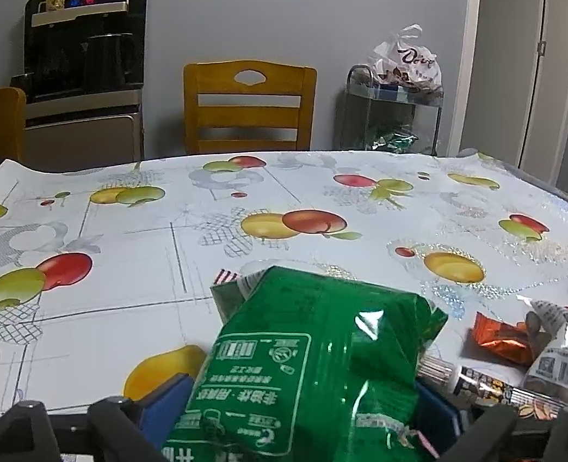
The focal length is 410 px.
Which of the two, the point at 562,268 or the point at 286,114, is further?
the point at 286,114

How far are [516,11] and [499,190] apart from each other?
231.6cm

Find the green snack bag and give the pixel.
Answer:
[314,383]

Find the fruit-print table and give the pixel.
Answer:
(118, 268)

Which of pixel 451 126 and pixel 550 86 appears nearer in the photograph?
pixel 451 126

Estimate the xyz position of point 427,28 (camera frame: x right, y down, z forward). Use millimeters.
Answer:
(592, -879, 1492)

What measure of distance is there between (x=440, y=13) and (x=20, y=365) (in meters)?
1.837

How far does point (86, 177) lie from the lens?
0.497 metres

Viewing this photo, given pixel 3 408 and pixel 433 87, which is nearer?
pixel 3 408

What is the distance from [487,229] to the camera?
0.411 m

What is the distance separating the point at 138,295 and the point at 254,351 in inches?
6.47

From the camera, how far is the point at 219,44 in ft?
4.271

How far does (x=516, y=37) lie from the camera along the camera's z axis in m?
2.085

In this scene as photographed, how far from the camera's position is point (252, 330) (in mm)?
130

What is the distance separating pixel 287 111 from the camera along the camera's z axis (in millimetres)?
1302

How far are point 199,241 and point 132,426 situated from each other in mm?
262

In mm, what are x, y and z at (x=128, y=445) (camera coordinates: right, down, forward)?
(-34, 45, 73)

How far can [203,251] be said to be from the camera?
324mm

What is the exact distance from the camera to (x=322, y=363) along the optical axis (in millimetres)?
113
